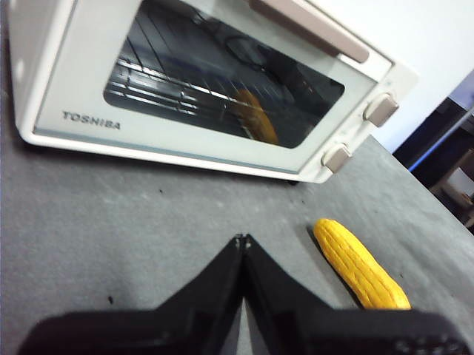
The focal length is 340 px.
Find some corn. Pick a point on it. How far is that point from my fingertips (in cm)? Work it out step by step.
Where the fingertips would meet: at (245, 258), depth ≈ 12.3 cm
Corn: at (359, 262), depth ≈ 35.4 cm
Forward = object depth − fingertip depth = 35.4 − 12.3 = 23.1 cm
Right of the fingertips ≈ 12.2 cm
Down from the fingertips ≈ 6.0 cm
Distance = √(forward² + right² + down²) = √(23.1² + 12.2² + 6.0²) = 26.8 cm
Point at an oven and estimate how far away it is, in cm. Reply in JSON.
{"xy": [81, 73], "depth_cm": 21.6}
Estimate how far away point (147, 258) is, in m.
0.247
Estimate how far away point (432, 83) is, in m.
1.354
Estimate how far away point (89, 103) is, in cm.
23.2
